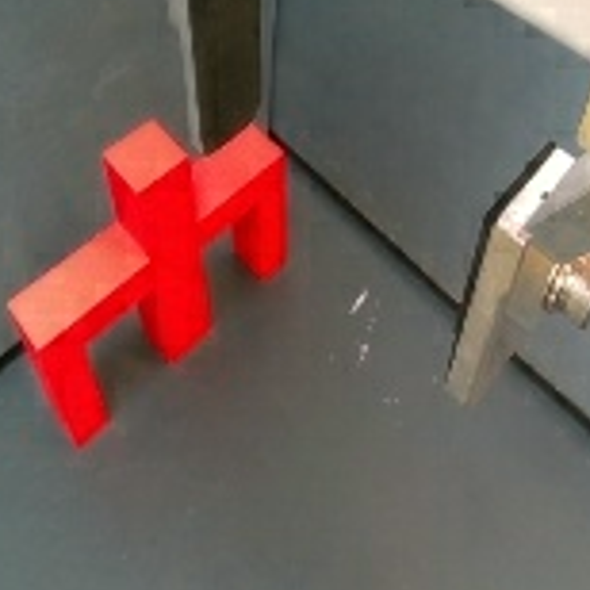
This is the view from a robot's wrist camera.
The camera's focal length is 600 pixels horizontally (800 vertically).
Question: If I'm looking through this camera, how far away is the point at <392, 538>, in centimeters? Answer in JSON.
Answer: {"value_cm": 30.0}

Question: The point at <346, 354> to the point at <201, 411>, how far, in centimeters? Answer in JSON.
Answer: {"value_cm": 8.9}

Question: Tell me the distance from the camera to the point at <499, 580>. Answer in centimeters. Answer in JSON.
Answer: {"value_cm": 28.9}

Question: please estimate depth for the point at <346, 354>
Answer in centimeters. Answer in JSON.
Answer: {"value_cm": 35.8}

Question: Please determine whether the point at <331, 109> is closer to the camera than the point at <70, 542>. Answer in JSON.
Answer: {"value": false}

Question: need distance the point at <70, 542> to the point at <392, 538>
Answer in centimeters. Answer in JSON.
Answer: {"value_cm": 16.3}

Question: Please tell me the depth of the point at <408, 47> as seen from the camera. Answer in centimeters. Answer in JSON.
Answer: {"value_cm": 39.9}

